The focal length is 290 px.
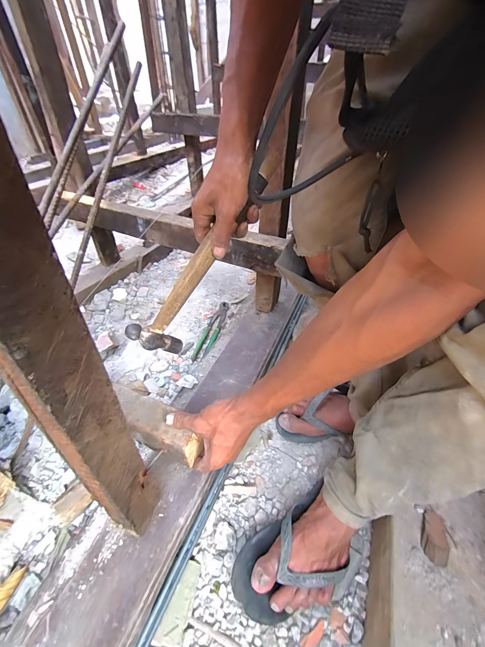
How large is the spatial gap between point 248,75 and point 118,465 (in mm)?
452

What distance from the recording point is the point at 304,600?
0.410 m

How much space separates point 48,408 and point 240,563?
38.0cm

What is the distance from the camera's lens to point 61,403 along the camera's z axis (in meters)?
0.222

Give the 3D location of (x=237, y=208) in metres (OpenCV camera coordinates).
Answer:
(-0.007, -0.146, 0.367)

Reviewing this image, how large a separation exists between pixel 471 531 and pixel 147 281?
105.5 cm

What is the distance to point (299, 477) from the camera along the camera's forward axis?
0.556 metres

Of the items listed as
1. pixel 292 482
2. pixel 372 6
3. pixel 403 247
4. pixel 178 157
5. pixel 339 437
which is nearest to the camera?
pixel 372 6

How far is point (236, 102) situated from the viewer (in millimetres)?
324

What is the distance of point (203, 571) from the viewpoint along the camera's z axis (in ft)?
1.464

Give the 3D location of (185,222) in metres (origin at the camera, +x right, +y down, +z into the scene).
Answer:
(-0.140, -0.248, 0.713)

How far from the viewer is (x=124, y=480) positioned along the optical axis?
0.341 metres

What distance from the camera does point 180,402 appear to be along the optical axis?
591 mm

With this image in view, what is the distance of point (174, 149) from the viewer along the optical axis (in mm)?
2405

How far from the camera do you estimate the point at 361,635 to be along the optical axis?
397mm

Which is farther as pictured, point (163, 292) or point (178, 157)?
point (178, 157)

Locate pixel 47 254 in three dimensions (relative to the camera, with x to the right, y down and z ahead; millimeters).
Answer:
(-124, -44, 183)

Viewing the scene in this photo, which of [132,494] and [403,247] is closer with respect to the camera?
[403,247]

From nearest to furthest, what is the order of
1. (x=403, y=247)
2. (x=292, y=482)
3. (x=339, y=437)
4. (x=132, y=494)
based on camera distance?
(x=403, y=247) → (x=132, y=494) → (x=292, y=482) → (x=339, y=437)

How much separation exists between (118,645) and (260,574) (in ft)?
0.602

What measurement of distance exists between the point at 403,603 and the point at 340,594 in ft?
0.415

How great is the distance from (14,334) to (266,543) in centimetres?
46.9

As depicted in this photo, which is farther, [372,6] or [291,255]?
[291,255]
